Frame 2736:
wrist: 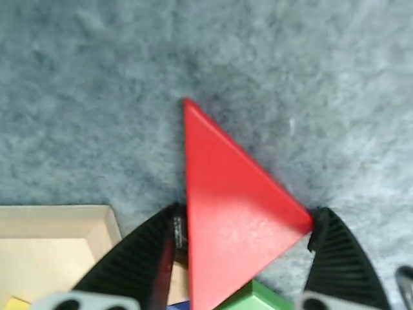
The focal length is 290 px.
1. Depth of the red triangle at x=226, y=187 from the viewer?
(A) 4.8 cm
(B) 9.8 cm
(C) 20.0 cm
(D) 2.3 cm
B
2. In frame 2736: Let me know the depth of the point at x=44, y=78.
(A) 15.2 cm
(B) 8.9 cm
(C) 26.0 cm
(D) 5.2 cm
B
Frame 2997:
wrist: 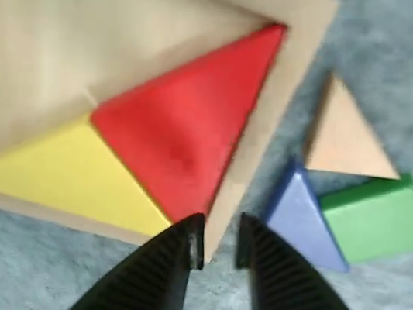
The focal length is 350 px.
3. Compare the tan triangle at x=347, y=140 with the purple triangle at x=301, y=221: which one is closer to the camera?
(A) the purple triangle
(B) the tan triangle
B
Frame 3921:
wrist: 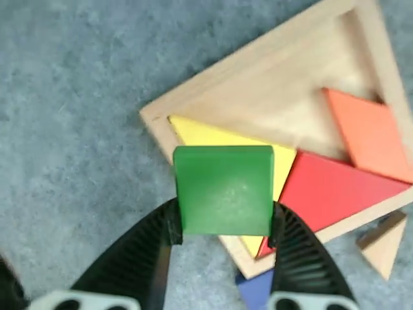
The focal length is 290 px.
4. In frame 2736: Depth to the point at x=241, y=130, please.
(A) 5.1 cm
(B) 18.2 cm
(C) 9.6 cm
C
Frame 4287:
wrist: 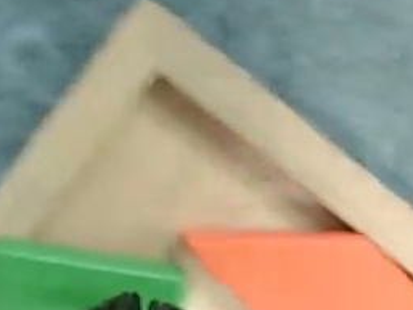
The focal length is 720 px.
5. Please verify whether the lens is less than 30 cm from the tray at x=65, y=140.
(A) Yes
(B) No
A
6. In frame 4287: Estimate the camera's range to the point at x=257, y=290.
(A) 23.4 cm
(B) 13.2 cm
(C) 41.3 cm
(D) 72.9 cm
B
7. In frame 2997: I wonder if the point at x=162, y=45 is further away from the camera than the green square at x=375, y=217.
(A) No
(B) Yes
A
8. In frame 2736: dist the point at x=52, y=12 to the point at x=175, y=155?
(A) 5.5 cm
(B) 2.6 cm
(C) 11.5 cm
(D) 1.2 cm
A
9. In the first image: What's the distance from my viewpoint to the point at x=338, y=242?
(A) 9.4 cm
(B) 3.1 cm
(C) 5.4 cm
A
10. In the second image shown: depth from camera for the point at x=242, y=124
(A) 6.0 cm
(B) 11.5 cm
B
